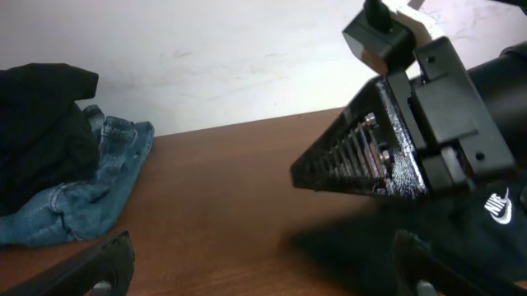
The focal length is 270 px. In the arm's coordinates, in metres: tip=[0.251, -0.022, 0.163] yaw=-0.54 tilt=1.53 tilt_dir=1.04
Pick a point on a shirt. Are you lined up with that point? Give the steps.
Shirt: at (494, 234)
Going straight down, the gripper lands: below the image
Error right in the image ≈ 0.242 m
Error up in the image ≈ 0.146 m
Image right, in the arm's axes = (cos(yaw), sin(yaw)) = (cos(-0.54), sin(-0.54)) = (0.858, -0.514)
Image up, in the arm's axes = (-sin(yaw), cos(yaw)) = (0.514, 0.858)
Move = error right * image right + error up * image up = 0.242 * (0.858, -0.514) + 0.146 * (0.514, 0.858) = (0.283, 0.001) m
Goal = tip + move = (0.251, -0.022) + (0.283, 0.001) = (0.534, -0.021) m
Distance to move = sqrt(0.283^2 + 0.001^2) = 0.283 m
Lined up (within 0.02 m)? 0.283 >= 0.02, so no
